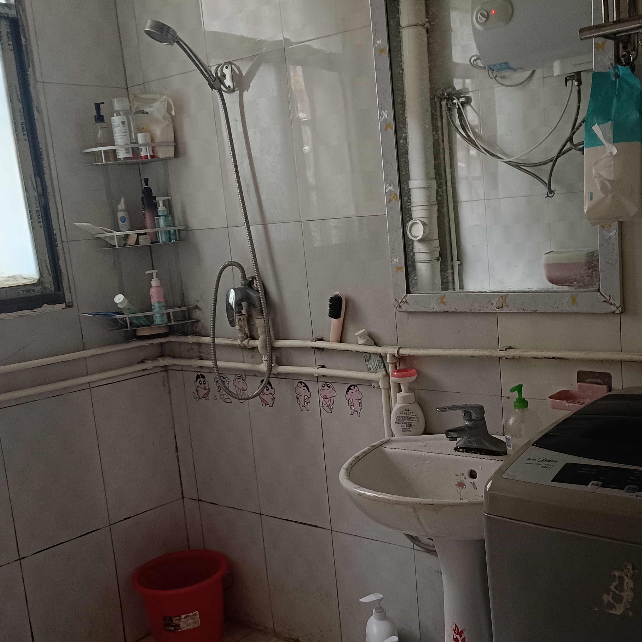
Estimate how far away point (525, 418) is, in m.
1.800
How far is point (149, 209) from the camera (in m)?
2.609
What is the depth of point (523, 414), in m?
1.800
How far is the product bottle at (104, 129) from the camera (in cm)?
254.3
